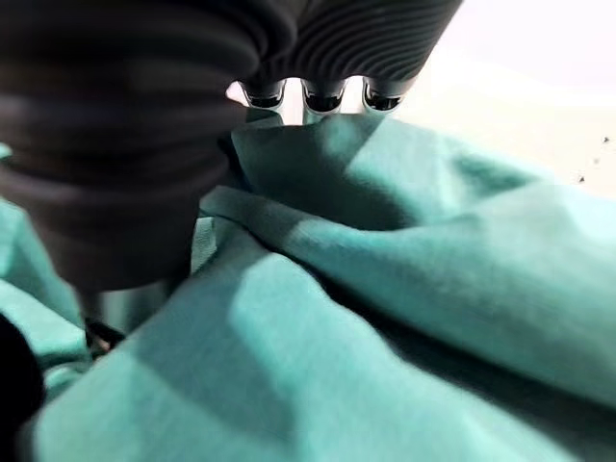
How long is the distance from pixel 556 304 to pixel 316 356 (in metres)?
0.052

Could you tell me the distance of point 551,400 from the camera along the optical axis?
6.6 cm

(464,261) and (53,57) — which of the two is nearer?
(53,57)

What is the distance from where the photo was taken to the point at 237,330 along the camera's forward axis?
0.067 meters

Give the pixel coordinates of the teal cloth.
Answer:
(385, 290)

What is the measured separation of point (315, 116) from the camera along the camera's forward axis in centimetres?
11.7

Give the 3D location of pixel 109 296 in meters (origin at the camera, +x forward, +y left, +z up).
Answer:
(0.071, 0.043, -0.012)

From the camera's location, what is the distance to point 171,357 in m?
0.062

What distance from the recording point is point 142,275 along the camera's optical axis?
7.0 cm

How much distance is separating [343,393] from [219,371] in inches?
0.99

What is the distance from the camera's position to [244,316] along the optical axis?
69 mm

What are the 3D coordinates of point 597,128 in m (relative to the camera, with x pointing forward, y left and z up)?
(0.375, -0.380, 0.147)

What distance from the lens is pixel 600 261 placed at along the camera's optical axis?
65 millimetres

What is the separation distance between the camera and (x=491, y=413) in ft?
0.205

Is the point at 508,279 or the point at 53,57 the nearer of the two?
the point at 53,57
